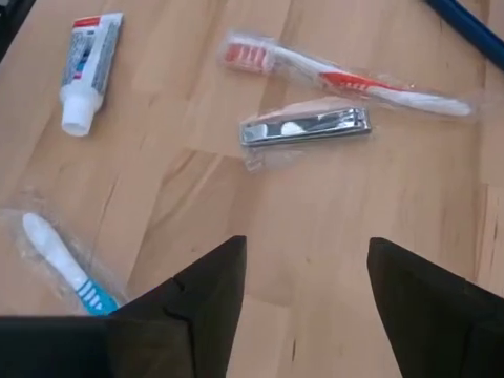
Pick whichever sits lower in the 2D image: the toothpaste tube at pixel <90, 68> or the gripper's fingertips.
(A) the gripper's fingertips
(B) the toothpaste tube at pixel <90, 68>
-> A
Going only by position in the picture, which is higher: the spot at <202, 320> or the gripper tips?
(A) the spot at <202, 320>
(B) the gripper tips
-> B
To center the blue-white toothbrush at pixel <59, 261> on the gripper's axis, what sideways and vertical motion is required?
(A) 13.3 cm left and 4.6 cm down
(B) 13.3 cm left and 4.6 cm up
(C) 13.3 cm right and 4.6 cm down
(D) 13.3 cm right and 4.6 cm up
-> A
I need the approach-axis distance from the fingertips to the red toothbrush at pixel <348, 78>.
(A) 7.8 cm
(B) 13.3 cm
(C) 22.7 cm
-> B
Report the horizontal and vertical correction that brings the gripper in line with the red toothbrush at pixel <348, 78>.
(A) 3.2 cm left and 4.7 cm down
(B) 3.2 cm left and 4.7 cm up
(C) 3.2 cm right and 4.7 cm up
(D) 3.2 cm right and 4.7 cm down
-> C
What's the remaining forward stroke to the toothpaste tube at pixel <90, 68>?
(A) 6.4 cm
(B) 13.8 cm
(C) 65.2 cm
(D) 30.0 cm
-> B
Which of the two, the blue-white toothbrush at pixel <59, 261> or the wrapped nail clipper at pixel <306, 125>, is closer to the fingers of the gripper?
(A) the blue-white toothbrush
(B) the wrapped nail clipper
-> B
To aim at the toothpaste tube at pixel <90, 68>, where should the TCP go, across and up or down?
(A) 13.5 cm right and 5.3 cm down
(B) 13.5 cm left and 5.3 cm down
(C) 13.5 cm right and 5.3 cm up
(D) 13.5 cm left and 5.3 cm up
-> D
